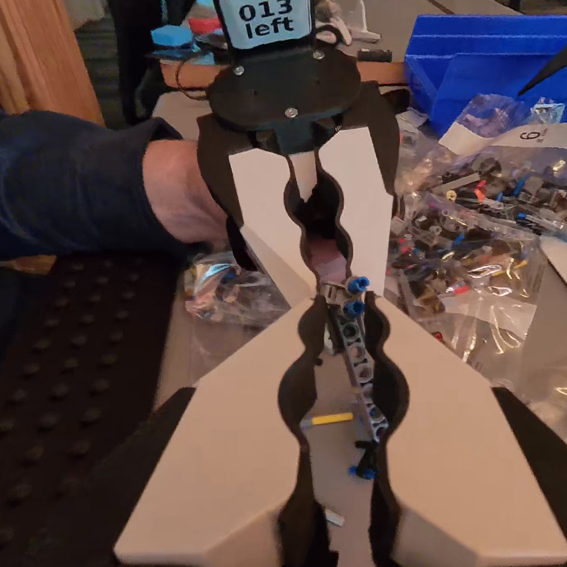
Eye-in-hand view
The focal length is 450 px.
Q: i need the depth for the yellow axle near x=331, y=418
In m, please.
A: 0.264 meters
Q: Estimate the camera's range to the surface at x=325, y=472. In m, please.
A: 0.244 meters
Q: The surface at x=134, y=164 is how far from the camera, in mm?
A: 343 millimeters
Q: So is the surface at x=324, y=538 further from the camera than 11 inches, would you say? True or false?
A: false
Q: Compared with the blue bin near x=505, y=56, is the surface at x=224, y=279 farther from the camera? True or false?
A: false
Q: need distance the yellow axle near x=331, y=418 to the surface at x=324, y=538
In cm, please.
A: 7.0 centimeters
